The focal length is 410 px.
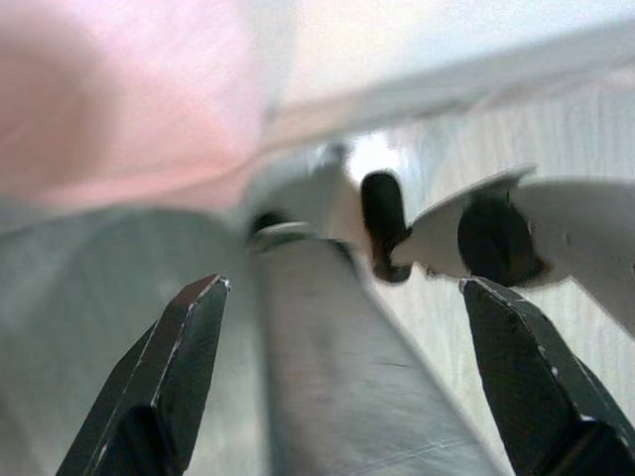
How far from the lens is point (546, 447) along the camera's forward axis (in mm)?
72

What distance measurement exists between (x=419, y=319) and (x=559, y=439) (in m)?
0.666

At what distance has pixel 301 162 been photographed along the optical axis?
0.644 meters

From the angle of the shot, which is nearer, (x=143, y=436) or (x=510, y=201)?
(x=143, y=436)

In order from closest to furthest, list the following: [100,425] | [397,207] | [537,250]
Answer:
1. [100,425]
2. [537,250]
3. [397,207]

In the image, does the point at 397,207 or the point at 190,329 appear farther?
the point at 397,207

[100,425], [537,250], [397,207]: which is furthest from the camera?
[397,207]

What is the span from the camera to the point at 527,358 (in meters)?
0.080

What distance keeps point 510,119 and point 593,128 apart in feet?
0.514

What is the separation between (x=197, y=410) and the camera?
0.088 m

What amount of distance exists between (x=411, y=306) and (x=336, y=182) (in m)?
0.257

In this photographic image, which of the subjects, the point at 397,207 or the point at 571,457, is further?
the point at 397,207

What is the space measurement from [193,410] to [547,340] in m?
0.074

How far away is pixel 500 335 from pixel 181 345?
0.070 metres

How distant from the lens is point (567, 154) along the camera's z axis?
691 mm

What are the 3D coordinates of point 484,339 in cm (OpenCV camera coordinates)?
(4.1, 2.6, 10.0)

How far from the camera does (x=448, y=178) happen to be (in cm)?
68.4

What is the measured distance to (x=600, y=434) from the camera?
0.212 feet

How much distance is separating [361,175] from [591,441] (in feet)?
1.997

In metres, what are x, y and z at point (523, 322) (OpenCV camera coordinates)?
(0.042, 0.018, 0.083)

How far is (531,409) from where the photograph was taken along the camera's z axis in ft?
0.256

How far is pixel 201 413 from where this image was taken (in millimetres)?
91

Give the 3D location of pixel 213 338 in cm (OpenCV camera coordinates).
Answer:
(-2.8, 2.7, 10.3)
